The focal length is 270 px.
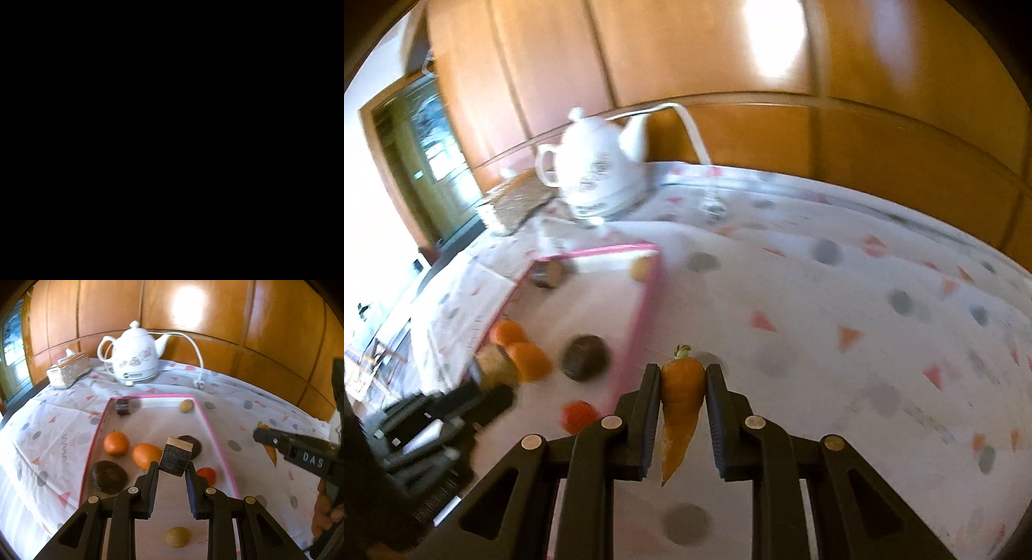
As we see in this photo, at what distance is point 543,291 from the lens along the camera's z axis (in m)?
0.31

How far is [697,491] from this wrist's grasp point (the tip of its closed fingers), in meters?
0.09

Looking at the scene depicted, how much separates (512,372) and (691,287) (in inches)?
6.96

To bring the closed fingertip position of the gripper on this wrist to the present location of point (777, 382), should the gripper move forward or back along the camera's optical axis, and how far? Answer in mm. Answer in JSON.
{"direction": "forward", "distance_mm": 54}

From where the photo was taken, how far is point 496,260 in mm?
428

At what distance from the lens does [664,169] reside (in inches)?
17.60

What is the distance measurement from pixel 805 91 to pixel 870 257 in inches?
9.85

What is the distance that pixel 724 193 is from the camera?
392 millimetres

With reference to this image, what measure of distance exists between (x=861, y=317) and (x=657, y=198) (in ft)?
1.16

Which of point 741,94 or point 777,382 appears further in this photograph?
point 741,94

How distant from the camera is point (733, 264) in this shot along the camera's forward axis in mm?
267

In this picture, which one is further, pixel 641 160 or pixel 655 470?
pixel 641 160

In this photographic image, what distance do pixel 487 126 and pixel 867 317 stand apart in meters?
1.21

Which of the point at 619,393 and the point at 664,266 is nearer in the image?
the point at 619,393

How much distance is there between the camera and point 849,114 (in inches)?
9.68

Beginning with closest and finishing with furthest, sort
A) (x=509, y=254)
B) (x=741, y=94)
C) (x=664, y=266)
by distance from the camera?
(x=664, y=266)
(x=741, y=94)
(x=509, y=254)

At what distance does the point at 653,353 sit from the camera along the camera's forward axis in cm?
21.8

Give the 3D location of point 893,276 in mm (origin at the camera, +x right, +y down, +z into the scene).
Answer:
(228, -25, 217)

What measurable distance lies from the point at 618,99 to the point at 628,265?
377mm

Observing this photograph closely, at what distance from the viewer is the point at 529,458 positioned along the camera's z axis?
0.06 m

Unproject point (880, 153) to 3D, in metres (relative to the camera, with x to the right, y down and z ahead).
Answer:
(0.285, -0.211, 0.256)

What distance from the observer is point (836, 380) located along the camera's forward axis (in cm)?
17.6

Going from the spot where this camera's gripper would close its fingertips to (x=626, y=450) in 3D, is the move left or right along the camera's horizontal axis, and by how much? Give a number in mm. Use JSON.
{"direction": "left", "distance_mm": 18}

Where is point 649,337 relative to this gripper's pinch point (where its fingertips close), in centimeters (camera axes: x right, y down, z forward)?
(-3.0, -0.4, 10.0)

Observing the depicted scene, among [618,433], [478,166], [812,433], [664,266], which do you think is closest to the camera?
[618,433]

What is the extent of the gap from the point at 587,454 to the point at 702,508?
0.395 ft

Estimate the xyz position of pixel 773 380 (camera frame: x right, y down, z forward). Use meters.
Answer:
(0.069, 0.060, 0.186)
